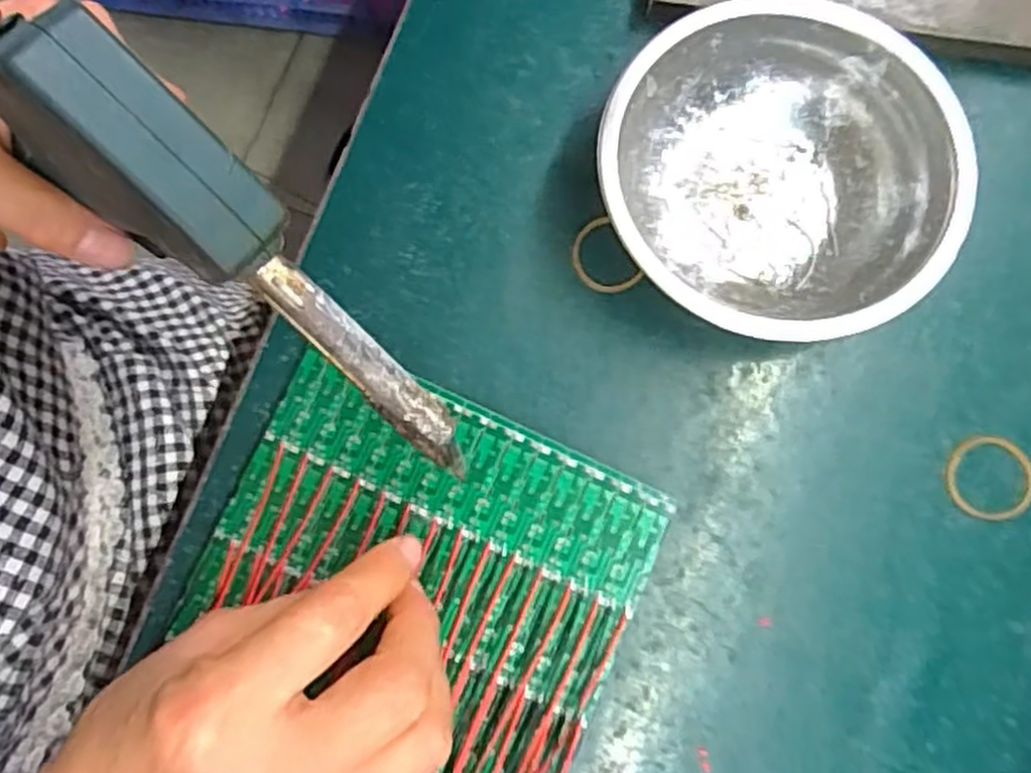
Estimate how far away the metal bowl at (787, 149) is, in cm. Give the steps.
Endpoints: (596, 170), (977, 170)
True size ≈ 14.6 cm
Size in the image = 977 − 596 = 381 px
Focal length ≈ 790 px
Distance = focal length × true size ÷ size in the image = 790 × 14.6 ÷ 381 = 30.3 cm
